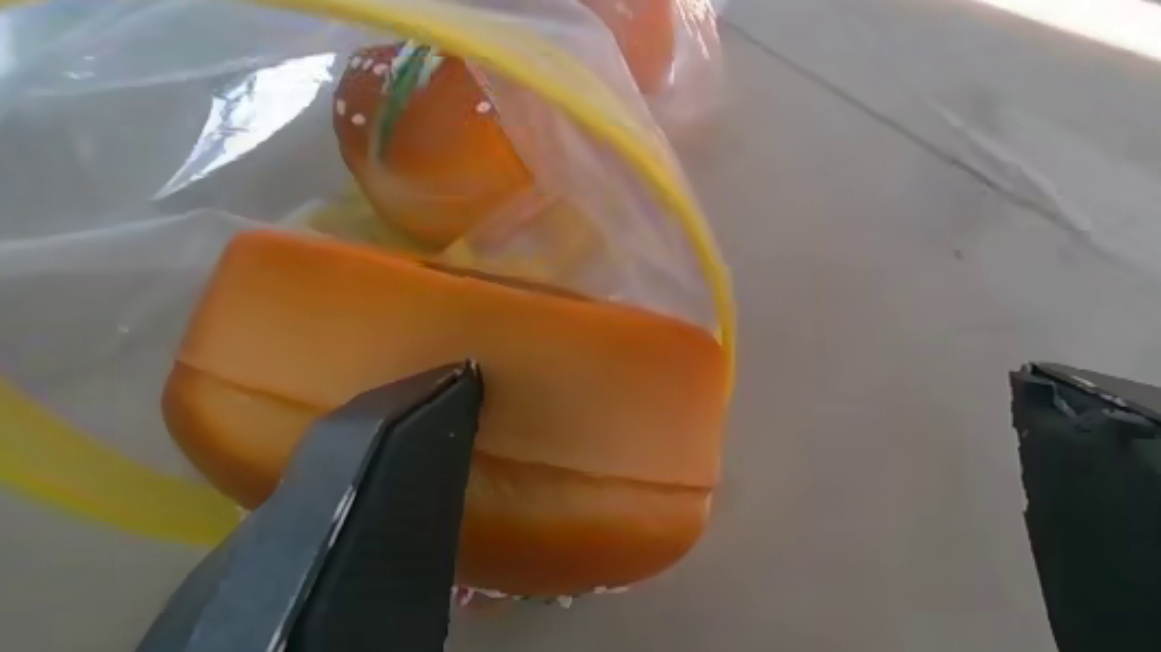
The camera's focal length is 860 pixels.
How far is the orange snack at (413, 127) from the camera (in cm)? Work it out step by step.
Actual size ~ 3.7 cm
Opposite edges: (359, 50), (479, 221)
Size in the image = sqrt((479 - 359)**2 + (221 - 50)**2) = 209 px
Depth = focal length * actual size / size in the image = 860 * 3.7 / 209 = 15.2 cm
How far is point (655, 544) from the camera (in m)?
0.101
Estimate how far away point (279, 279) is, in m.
0.106
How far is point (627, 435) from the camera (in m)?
0.101
